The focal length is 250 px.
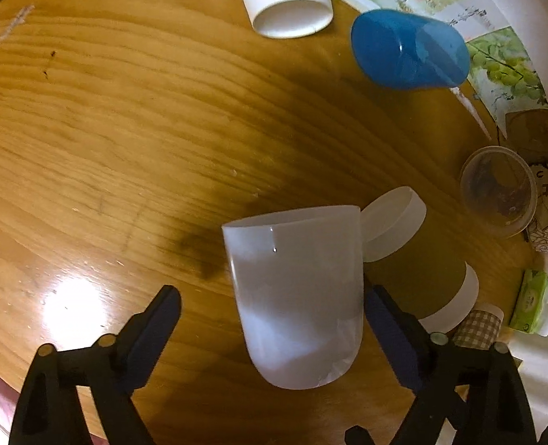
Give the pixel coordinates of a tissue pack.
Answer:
(532, 302)

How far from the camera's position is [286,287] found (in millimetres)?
94

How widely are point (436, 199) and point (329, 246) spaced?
165mm

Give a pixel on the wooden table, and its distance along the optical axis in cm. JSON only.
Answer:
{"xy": [108, 145], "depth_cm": 11.7}

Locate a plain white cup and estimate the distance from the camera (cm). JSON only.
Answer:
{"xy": [298, 294], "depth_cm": 9.4}

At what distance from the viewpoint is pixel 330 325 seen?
9.8cm

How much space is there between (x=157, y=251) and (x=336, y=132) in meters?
0.137

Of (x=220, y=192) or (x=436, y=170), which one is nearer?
(x=220, y=192)

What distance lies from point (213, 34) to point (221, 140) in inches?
3.15

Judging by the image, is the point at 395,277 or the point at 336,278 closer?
the point at 336,278

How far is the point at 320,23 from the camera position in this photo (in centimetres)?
12.8

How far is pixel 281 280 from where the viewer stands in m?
0.094

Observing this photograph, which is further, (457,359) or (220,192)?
(220,192)

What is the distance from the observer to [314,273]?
3.66 inches

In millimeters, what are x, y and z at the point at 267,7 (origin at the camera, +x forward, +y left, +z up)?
(101, 3, 122)

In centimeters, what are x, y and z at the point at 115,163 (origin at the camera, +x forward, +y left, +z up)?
(11.9, 9.1, 3.4)

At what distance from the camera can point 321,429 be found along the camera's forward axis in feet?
0.576

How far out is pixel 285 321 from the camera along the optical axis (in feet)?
0.317

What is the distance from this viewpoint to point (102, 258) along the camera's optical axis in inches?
4.71

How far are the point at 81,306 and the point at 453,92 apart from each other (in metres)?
0.399
